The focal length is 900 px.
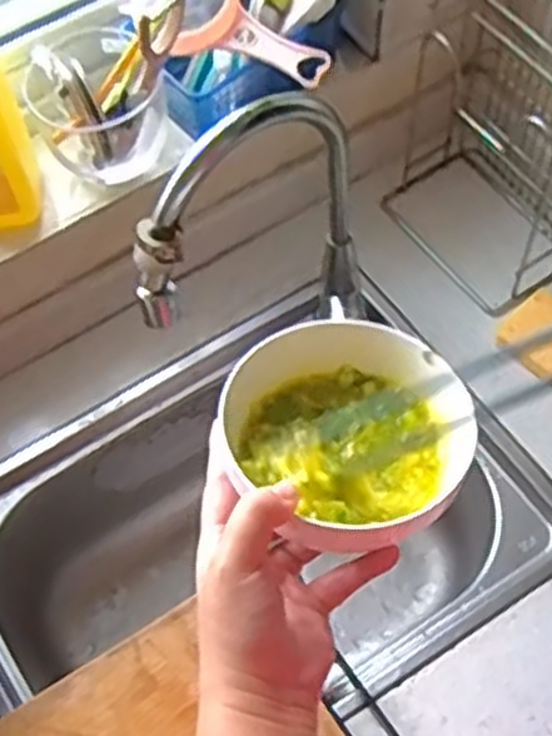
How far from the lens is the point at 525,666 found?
2.187 feet

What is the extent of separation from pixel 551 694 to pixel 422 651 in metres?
0.101

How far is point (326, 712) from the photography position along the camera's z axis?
628 mm

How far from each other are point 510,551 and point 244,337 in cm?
31.1

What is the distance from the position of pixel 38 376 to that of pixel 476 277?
427 millimetres

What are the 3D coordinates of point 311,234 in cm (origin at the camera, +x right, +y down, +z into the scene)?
(3.2, -12.0, 86.7)

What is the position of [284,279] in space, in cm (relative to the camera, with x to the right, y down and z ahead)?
(0.8, -8.0, 87.3)

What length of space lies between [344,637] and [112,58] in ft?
1.807

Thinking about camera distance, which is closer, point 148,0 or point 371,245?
point 148,0

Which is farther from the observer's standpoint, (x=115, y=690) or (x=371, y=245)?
(x=371, y=245)

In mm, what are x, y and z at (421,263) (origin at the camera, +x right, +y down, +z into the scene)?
(138, -96, 883)

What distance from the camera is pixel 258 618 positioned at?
1.320ft

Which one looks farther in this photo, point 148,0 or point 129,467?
point 129,467

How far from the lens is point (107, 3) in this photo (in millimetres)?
772

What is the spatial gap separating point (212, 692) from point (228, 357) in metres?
0.478

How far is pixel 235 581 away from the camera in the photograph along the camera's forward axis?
1.326ft

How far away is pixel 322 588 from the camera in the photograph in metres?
0.463

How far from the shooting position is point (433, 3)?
847 millimetres

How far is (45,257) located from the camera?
78.6 centimetres

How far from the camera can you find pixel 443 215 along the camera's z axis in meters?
0.922

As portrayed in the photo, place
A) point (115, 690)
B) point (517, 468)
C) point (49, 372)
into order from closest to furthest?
point (115, 690) → point (517, 468) → point (49, 372)

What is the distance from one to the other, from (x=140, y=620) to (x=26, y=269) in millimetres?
355

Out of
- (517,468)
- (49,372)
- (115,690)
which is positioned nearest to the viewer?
(115,690)
